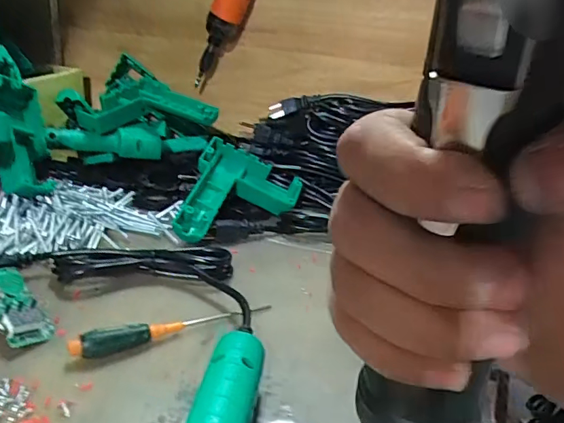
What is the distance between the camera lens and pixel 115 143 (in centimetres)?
59.8

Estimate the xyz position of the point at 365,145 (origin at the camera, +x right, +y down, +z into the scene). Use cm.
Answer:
(2.2, -1.8, 13.2)

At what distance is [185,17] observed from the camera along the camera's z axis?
0.671 m

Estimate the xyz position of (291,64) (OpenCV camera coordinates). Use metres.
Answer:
(0.012, -0.200, 0.660)

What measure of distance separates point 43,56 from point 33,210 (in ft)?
1.184

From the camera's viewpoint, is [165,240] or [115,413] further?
[165,240]

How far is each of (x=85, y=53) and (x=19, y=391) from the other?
1.916 feet

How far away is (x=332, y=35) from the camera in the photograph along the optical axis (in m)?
0.645

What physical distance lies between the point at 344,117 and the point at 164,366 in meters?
0.387

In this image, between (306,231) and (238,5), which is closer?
(306,231)

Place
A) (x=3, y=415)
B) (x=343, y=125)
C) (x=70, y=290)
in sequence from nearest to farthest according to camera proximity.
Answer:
(x=3, y=415), (x=70, y=290), (x=343, y=125)

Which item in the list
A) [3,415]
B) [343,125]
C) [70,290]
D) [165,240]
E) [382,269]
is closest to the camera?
[382,269]

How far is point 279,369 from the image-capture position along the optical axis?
334 millimetres

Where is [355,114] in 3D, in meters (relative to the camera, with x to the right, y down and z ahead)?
(0.090, -0.120, 0.599)

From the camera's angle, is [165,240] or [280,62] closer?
[165,240]

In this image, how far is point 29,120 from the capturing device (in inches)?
21.08

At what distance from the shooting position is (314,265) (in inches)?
18.50

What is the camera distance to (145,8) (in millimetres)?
707

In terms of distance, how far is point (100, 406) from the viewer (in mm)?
293

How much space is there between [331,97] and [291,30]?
10.3 centimetres

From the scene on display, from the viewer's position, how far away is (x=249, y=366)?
0.928 ft

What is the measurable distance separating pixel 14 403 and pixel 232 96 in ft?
1.646

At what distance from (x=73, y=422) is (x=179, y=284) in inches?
6.22
